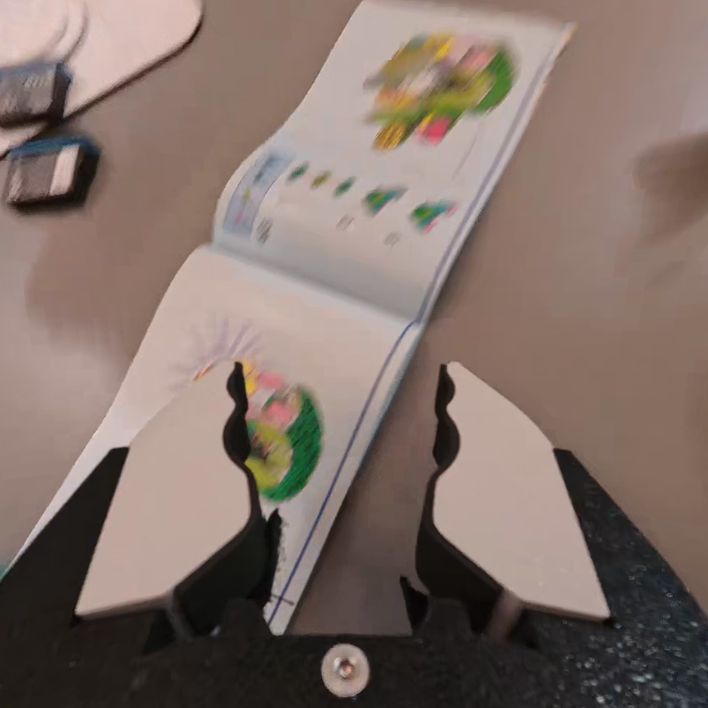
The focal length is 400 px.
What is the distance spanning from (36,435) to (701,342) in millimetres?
316

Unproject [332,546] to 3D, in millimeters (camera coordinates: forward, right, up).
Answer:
(163, -10, -84)

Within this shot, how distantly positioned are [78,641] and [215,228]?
207 millimetres

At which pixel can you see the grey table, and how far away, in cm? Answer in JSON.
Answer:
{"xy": [586, 380], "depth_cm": 17.5}

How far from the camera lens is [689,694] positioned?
0.05 m

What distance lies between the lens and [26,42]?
29.6 cm

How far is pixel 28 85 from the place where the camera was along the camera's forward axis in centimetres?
27.1

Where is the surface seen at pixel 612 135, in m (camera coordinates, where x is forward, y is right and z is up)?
(0.217, 0.127, 0.106)

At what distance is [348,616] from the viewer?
0.498 ft

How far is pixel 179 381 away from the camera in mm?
196

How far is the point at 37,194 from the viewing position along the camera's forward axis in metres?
0.24

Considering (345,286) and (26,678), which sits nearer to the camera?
(26,678)

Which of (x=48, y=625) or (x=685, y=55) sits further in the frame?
(x=685, y=55)

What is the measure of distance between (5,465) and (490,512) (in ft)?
0.79

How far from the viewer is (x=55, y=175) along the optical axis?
0.25 m

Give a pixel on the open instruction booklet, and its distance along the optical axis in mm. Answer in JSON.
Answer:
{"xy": [380, 236], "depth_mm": 202}

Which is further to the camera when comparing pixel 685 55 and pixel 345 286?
pixel 685 55

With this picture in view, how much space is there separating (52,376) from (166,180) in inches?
5.18

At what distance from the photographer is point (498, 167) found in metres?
0.22
